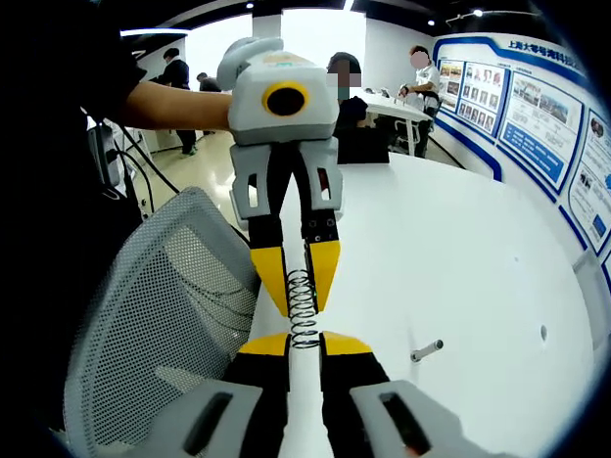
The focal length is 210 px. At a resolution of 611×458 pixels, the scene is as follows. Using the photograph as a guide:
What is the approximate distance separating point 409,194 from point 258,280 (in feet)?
1.351

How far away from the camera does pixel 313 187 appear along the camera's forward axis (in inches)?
5.62

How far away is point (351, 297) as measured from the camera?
0.274 meters

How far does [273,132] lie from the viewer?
137 millimetres

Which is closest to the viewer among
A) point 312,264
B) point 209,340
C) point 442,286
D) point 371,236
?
point 312,264

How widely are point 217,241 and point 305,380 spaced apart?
0.206 metres

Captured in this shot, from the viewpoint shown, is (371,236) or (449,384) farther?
(371,236)

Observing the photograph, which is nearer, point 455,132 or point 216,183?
point 216,183

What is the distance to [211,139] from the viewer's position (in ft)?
10.207

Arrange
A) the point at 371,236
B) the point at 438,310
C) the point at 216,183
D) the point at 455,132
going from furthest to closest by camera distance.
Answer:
the point at 455,132 → the point at 216,183 → the point at 371,236 → the point at 438,310

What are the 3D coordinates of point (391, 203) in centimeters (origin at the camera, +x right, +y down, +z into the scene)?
(19.5, -6.0, 44.1)

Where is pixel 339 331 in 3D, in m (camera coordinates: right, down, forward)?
(0.043, 0.130, 0.237)

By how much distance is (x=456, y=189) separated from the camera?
1.699 feet

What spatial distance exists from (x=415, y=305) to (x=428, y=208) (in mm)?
270

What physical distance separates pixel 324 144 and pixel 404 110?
6.934 feet

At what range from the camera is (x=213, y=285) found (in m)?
0.247

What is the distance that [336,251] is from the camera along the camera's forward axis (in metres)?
0.134

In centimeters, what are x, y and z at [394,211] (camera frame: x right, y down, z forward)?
(19.1, -3.8, 41.7)

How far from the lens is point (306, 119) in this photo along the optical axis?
129 mm

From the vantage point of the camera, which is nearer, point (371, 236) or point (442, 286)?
point (442, 286)

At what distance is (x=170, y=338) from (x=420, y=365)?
30.9 centimetres

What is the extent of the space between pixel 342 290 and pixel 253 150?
0.221m

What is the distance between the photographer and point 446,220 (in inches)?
15.90
